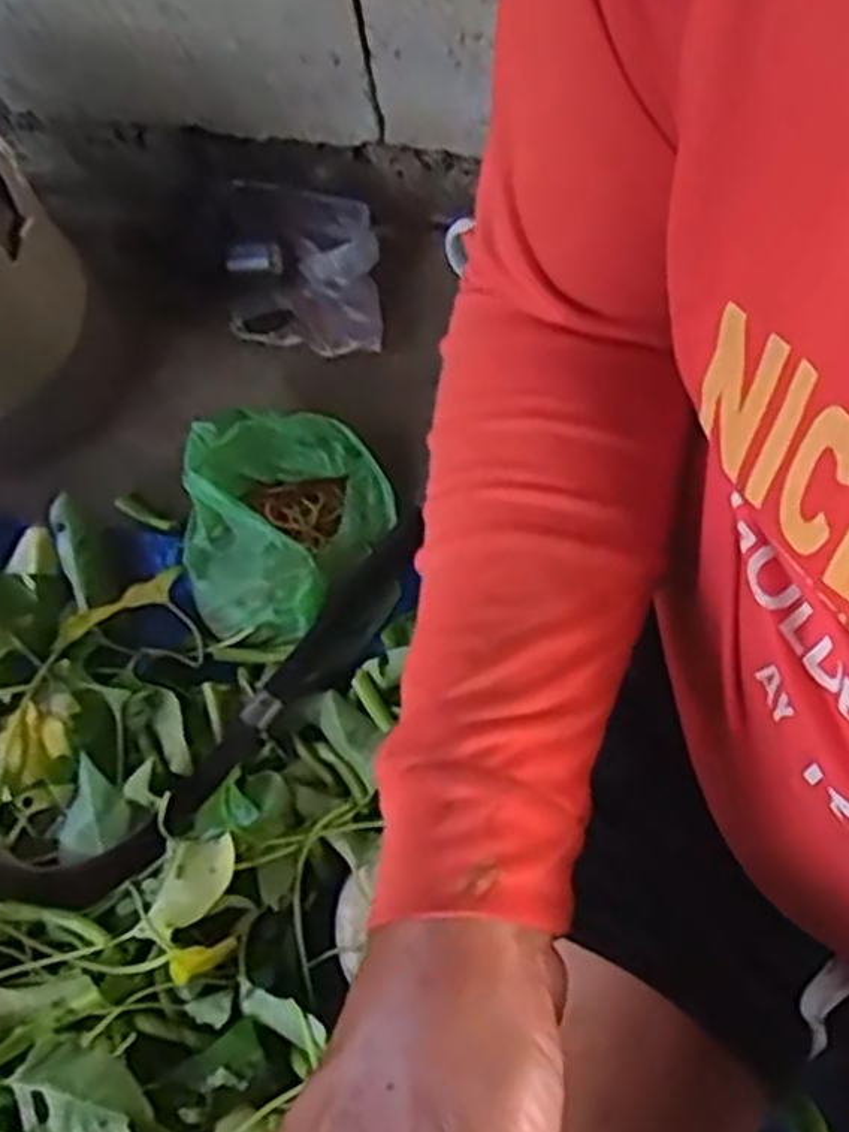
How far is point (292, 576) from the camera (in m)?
0.785
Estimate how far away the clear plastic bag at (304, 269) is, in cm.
93.3
